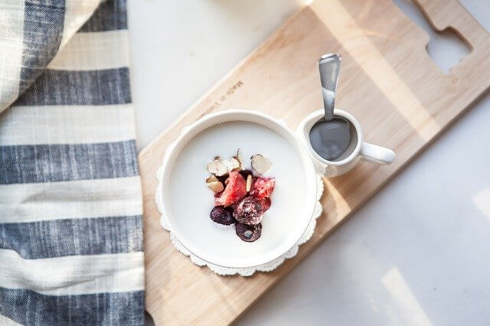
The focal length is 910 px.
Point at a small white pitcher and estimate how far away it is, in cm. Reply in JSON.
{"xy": [351, 150], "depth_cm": 72.5}
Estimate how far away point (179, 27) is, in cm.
79.9
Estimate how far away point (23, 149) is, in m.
0.77
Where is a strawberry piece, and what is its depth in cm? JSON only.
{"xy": [232, 190], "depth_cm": 71.1}
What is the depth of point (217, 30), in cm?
79.7
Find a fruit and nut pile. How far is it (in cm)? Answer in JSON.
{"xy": [240, 193], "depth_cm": 71.6}
